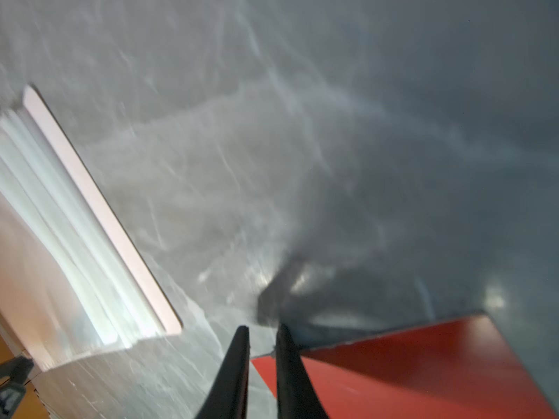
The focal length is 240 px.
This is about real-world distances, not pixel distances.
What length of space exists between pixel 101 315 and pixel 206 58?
173 millimetres

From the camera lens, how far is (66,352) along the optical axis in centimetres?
19.5

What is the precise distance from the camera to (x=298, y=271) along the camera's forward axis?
0.277ft

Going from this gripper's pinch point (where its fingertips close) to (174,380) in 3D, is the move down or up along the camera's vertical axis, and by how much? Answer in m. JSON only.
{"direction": "down", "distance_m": 0.064}

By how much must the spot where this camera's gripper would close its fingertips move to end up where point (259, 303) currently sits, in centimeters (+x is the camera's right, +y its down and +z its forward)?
(-0.2, -1.2, 0.3)

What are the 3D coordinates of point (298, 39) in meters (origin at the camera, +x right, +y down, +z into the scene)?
(0.005, -0.040, 0.059)

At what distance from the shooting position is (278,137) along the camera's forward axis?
0.070m

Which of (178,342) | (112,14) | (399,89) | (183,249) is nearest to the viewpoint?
(399,89)

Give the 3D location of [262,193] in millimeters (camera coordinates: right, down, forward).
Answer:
(-6, -5, 79)

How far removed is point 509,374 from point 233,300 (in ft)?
0.296

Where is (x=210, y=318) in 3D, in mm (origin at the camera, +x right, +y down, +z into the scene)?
(-35, 52, 118)

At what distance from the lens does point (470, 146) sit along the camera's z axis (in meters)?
0.054

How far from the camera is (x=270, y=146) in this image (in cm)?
7.2

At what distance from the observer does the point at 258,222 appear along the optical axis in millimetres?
84

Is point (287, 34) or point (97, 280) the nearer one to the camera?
point (287, 34)

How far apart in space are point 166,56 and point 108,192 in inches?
3.02

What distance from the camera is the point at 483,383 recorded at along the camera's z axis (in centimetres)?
7.3

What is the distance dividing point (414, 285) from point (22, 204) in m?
0.225

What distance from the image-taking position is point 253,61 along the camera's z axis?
0.212 feet

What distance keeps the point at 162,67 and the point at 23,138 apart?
11.9 centimetres

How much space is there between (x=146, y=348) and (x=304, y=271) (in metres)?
0.152

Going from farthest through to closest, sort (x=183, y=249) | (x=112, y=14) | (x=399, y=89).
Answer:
(x=183, y=249)
(x=112, y=14)
(x=399, y=89)

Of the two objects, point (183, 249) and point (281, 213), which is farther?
point (183, 249)

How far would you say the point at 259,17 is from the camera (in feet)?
0.197

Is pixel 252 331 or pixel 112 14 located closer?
pixel 112 14

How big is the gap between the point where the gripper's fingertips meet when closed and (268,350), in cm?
1.6

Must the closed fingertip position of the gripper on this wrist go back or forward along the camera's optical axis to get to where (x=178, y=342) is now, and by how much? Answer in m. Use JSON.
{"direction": "forward", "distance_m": 0.045}
